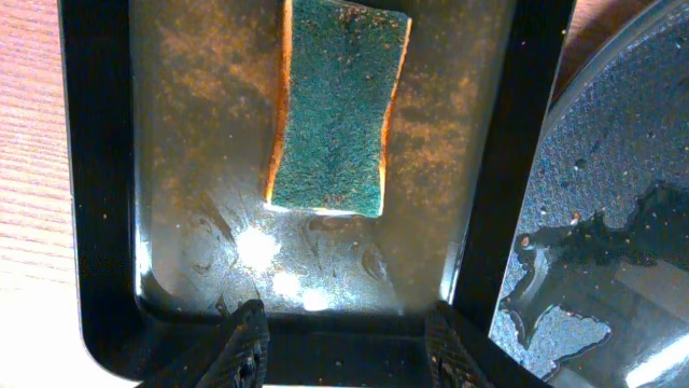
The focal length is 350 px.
1. For this photo, is the spot at pixel (71, 278) or the sponge at (339, 108) closer to the camera? Reply in plain English.
The sponge at (339, 108), it seems.
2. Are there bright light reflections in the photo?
Yes, bright reflections are visible.
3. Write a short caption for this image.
Scouring sponge in a wet tray
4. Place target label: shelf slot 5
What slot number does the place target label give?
The label gives slot 5.
5. What's the z-distance of the rectangular tray at (102, 216) from the camera? A rough figure will do. Reply in plain English.
Roughly 0.15 meters from the viewpoint.
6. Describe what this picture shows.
A green scouring sponge with orange-yellow edges lies in a wet, dark rectangular tray, with gripper fingers at the bottom and a wet, dark glassy surface to the right.
